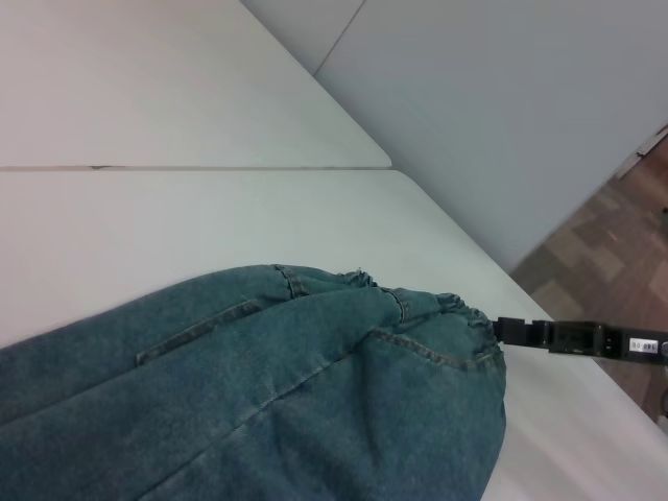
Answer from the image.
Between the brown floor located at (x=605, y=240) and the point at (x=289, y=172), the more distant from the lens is the brown floor located at (x=605, y=240).
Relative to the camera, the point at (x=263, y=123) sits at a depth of 66.2 cm.
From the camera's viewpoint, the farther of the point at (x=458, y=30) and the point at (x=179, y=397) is the point at (x=458, y=30).
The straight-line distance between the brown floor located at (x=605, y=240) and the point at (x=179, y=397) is 453.7 cm.
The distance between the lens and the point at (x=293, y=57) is 92.9 cm.
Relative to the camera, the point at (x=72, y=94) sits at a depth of 47.9 cm.
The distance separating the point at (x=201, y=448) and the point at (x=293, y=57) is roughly 73.5 cm.
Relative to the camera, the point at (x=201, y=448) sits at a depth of 29.9 cm.
